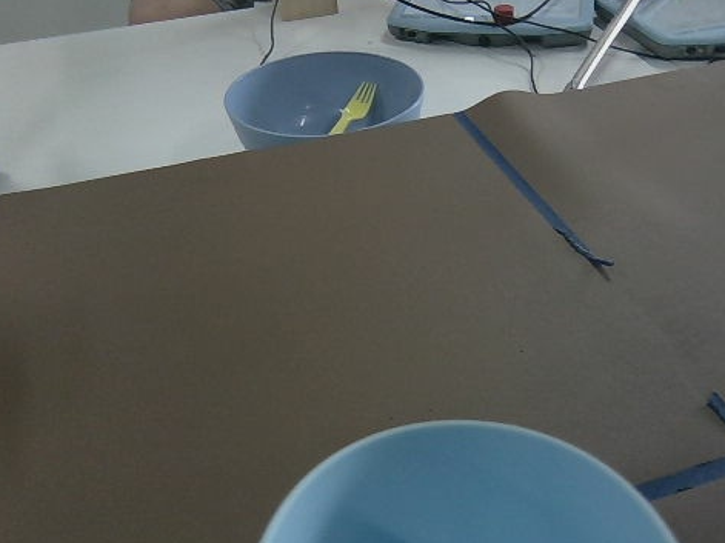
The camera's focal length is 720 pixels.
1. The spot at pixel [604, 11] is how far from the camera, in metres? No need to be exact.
It's about 1.03 m away.
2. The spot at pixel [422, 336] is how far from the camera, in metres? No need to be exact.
It's about 0.42 m away.
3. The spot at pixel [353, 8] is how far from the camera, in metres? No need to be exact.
It's about 1.17 m away.
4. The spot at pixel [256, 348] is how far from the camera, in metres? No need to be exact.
It's about 0.42 m away.
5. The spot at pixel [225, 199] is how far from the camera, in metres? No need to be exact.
It's about 0.55 m away.
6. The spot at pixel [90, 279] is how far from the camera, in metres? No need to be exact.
It's about 0.49 m away.
